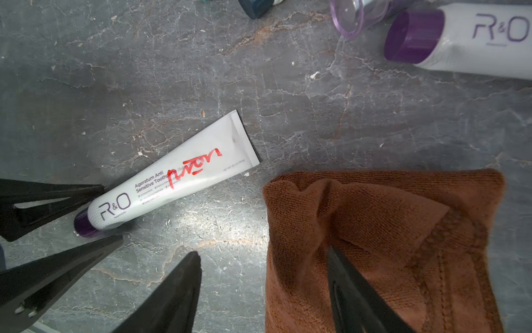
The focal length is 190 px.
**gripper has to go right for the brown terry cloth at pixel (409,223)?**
yes

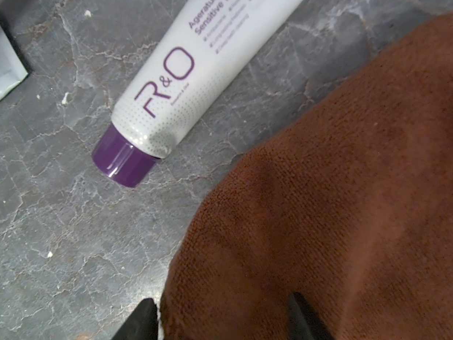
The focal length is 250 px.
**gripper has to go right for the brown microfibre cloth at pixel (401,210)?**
yes

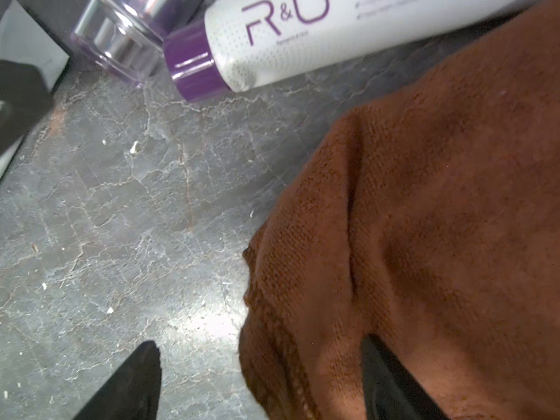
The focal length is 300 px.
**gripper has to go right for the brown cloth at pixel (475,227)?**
yes

